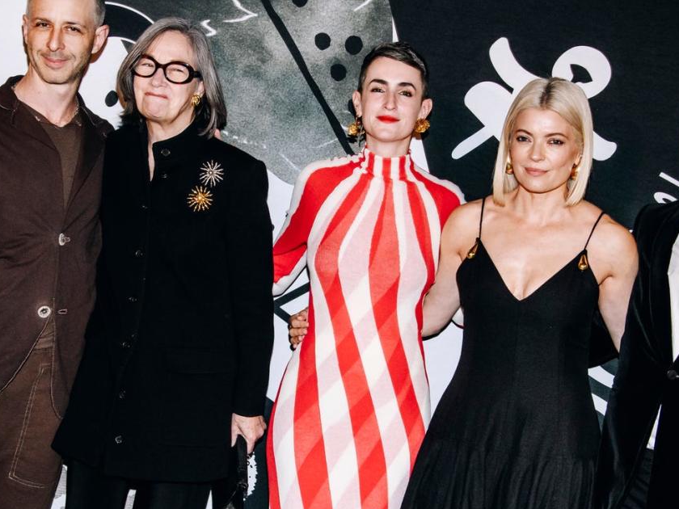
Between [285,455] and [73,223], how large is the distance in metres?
0.99

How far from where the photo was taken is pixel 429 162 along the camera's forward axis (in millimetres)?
3368

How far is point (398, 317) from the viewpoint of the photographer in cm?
283

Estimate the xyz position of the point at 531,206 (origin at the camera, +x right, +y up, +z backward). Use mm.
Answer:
(615, 154, -2761)

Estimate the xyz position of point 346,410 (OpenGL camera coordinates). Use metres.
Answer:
(0.02, -0.50, -2.78)

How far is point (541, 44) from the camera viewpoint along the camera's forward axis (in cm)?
331

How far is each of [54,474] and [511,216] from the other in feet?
5.51

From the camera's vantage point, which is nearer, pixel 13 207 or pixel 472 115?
pixel 13 207

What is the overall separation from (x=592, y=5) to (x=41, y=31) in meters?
1.98

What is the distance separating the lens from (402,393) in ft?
9.21

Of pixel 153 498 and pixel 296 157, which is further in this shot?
pixel 296 157

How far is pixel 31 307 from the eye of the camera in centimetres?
269

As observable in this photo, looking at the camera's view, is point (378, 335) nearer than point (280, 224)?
Yes

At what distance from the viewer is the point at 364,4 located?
11.2 ft

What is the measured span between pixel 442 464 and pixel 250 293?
78cm

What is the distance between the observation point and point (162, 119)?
2.71 metres

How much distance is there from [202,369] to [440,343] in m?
1.13

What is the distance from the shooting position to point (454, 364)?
3.35m

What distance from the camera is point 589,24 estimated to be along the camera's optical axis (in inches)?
129

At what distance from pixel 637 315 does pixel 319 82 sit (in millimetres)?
1557

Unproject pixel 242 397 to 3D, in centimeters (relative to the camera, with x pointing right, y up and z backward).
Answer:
(-29, -43, -261)
